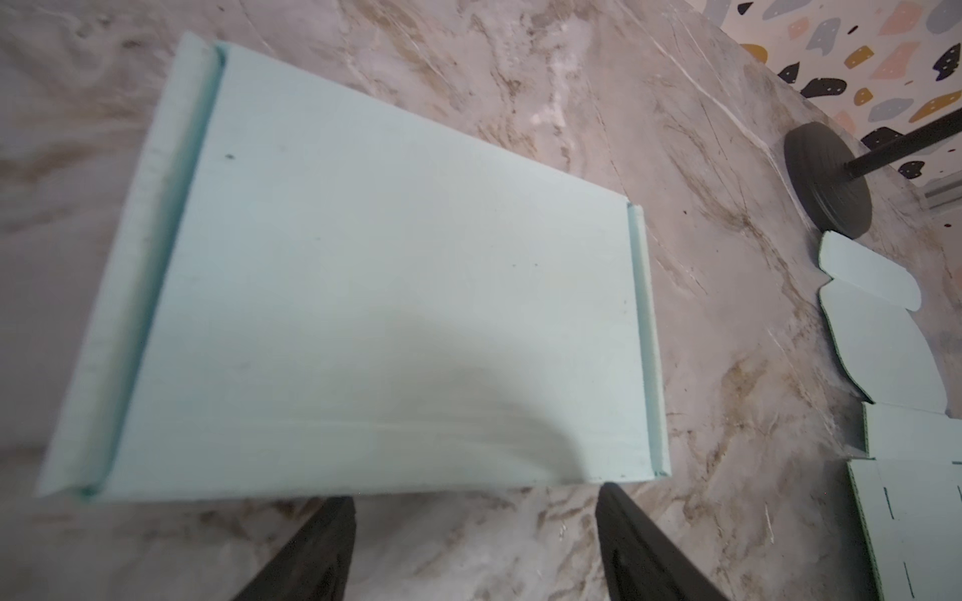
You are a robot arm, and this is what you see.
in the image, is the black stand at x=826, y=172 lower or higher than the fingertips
higher
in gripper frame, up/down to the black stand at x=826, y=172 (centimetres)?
up 6.0
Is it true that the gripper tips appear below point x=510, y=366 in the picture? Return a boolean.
true
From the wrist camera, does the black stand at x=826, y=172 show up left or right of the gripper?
right
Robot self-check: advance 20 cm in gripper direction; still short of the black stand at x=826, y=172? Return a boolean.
true
